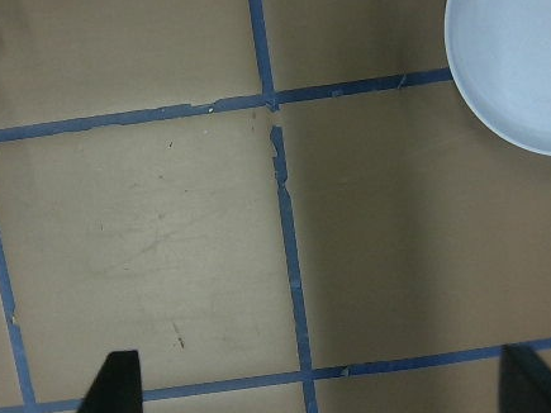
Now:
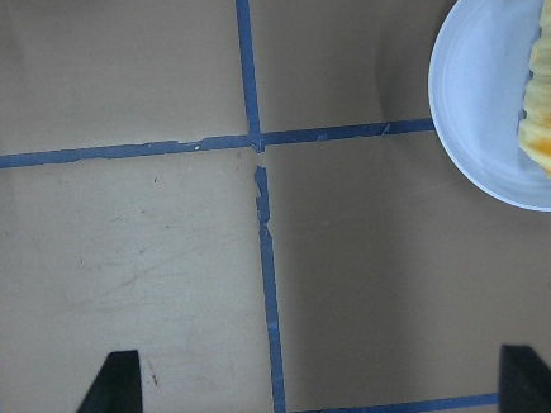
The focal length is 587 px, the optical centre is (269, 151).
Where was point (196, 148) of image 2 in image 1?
[210, 111]
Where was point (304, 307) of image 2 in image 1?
[326, 264]
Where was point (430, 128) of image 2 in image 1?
[447, 78]
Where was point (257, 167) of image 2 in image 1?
[273, 127]
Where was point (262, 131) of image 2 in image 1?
[276, 89]
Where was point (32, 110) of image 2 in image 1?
[43, 80]
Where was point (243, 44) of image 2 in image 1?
[252, 1]
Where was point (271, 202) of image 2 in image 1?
[288, 161]
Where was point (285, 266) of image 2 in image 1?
[305, 225]
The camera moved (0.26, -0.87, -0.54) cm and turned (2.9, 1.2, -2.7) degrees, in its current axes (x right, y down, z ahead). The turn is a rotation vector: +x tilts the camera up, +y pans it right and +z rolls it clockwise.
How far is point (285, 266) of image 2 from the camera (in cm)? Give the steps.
Match in image 1: (305, 225)
Lens distortion: small
Without the rotation = (305, 225) rotated by (-2.9, -1.2, 2.7) degrees = (289, 257)
Parallax in y = 257 − 266 = -9 px, too small to triangulate
Depth by eye ≈ 48.6 cm
